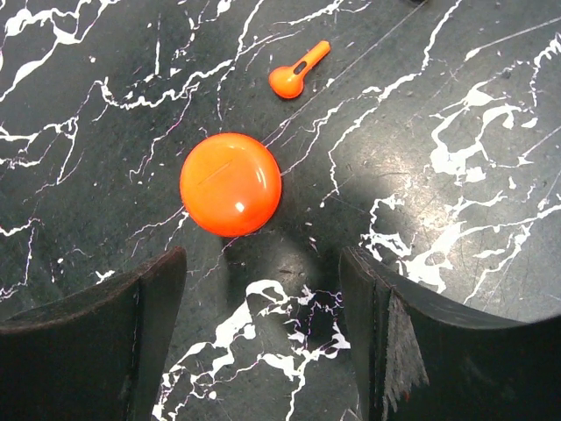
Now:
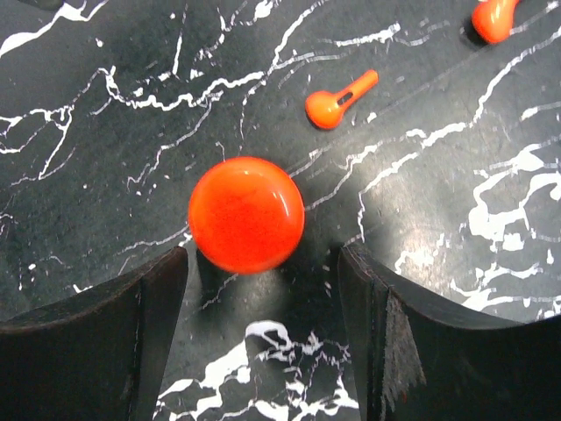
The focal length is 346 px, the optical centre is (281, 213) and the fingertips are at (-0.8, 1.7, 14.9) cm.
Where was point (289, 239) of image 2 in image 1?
[268, 200]
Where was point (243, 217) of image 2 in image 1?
[223, 185]
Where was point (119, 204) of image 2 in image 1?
[125, 195]
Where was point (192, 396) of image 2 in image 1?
[207, 357]
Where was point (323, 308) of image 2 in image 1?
[311, 261]
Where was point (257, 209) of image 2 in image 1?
[235, 177]
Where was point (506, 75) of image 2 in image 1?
[445, 24]
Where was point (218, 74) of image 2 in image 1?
[193, 68]
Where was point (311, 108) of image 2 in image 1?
[274, 82]
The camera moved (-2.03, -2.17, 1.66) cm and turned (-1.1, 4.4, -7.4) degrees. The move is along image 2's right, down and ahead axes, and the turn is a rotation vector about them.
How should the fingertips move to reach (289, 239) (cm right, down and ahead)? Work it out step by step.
Match in image 1: (268, 200)
Lens distortion: small
Without the rotation = (268, 200) rotated by (1.1, -4.4, 7.4) degrees = (244, 190)
Disparity in y = 190 − 239 = -49 px
Pixels from centre = 190 − 213 = -23 px
Depth = (focal length × move down − pixels from centre × move ahead) / disparity = (346 × (-2.17) − (-23) × 1.66) / (-49) = (-750.82 − (-38.18)) / (-49) = -712.64 / (-49) = 14.5 cm
Right of the camera = (x − centre x) × depth / focal length = (289 − 281) × 14.5 / 346 = 0.3 cm
Down from the camera = (y − centre y) × depth / focal length = (239 − 213) × 14.5 / 346 = 1.1 cm
Offset = (right, down, depth) − fingertips = (0.3, 1.1, 14.5) − (-0.8, 1.7, 14.9) = (1.1, -0.6, -0.4) cm
Between the fingers? yes
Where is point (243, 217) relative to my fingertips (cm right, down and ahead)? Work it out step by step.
Match in image 1: (223, 185)
Lens distortion: small
Without the rotation = (223, 185) rotated by (1.1, -4.4, 7.4) degrees = (200, 169)
Disparity in y = 169 − 217 = -48 px
Pixels from centre = 169 − 213 = -44 px
Depth = (focal length × move down − pixels from centre × move ahead) / disparity = (346 × (-2.17) − (-44) × 1.66) / (-48) = (-750.82 − (-73.04)) / (-48) = -677.78 / (-48) = 14.1 cm
Right of the camera = (x − centre x) × depth / focal length = (243 − 281) × 14.1 / 346 = -1.5 cm
Down from the camera = (y − centre y) × depth / focal length = (217 − 213) × 14.1 / 346 = 0.2 cm
Offset = (right, down, depth) − fingertips = (-1.5, 0.2, 14.1) − (-0.8, 1.7, 14.9) = (-0.7, -1.5, -0.8) cm
Between the fingers? maybe
